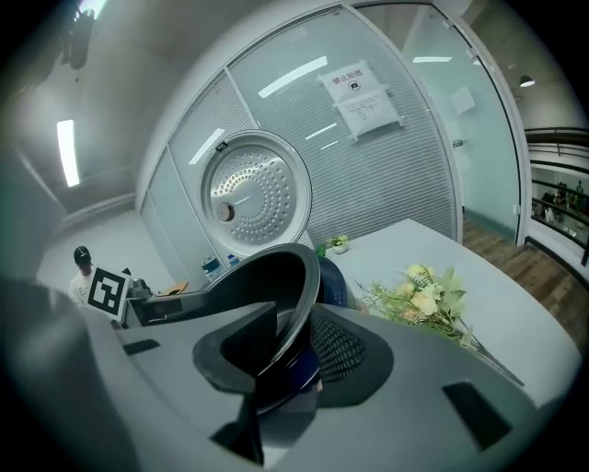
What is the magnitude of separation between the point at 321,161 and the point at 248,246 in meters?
0.760

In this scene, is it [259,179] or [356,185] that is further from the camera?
[356,185]

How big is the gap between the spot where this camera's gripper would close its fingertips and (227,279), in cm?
14.0

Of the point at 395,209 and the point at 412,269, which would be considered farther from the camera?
the point at 395,209

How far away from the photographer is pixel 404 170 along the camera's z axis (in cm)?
66.4

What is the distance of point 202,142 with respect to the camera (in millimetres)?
1007

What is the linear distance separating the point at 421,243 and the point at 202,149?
1.669m

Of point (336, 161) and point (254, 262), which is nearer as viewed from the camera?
point (254, 262)

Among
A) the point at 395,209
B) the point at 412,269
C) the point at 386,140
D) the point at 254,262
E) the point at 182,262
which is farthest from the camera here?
the point at 182,262

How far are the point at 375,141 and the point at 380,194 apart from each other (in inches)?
12.93

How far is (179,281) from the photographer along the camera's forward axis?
2.354m

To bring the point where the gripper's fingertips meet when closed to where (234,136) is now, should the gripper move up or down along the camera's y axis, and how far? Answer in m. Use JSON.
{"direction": "up", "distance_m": 0.248}

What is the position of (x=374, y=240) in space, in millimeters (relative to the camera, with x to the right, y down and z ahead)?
(366, 22, 568)

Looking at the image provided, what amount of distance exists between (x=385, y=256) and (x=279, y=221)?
40.0 centimetres

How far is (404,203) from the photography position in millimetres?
735

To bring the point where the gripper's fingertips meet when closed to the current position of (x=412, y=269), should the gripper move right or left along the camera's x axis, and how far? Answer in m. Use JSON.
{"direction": "right", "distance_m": 0.288}

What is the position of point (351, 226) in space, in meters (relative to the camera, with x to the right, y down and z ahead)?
(0.405, -0.061, 0.912)

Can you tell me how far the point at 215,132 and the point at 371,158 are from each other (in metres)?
1.219

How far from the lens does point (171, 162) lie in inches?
48.08

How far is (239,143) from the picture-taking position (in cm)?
23.9

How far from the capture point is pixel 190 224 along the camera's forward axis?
147.3cm

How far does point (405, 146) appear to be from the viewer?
605 mm

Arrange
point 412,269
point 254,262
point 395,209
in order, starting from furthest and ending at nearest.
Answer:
1. point 395,209
2. point 412,269
3. point 254,262

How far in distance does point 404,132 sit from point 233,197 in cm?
99.5

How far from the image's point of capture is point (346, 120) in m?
0.652

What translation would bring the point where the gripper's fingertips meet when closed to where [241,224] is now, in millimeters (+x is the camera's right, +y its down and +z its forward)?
(-106, -77, 192)

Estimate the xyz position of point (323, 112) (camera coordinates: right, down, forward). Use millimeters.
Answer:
(192, -757, 677)
